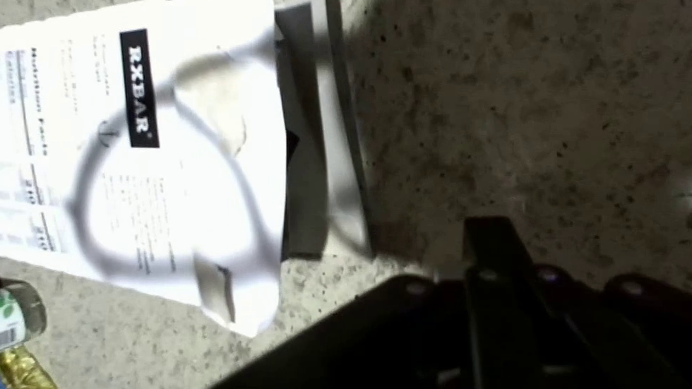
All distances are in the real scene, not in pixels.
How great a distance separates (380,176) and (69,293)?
29.6 centimetres

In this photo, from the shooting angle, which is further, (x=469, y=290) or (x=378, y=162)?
(x=378, y=162)

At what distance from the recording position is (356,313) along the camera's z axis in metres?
0.11

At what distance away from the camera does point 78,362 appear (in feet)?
1.38

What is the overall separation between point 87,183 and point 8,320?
9.27 inches

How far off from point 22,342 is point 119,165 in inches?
11.07

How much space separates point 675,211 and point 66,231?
26.5 centimetres

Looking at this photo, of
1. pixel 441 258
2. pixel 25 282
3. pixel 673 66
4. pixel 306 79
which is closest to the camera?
pixel 673 66

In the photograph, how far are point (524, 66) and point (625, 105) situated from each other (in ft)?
0.12

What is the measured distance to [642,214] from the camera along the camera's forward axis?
0.17 metres

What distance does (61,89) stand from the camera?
0.800 ft

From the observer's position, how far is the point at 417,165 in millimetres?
215

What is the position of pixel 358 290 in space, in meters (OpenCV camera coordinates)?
(0.006, 0.046, 0.248)

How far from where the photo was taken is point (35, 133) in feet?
0.86

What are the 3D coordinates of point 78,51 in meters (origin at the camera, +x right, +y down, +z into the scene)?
(-0.114, -0.061, 0.233)

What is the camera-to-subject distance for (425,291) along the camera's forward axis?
0.385 feet

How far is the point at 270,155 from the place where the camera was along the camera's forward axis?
0.591 feet

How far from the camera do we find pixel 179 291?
0.742ft

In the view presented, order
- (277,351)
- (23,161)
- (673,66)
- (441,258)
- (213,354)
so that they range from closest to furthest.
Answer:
1. (277,351)
2. (673,66)
3. (441,258)
4. (23,161)
5. (213,354)

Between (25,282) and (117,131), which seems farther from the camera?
(25,282)

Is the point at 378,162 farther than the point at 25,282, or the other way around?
the point at 25,282

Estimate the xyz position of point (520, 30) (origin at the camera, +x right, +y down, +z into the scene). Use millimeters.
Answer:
(63, -59, 181)

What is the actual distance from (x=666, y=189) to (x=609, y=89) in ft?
0.13
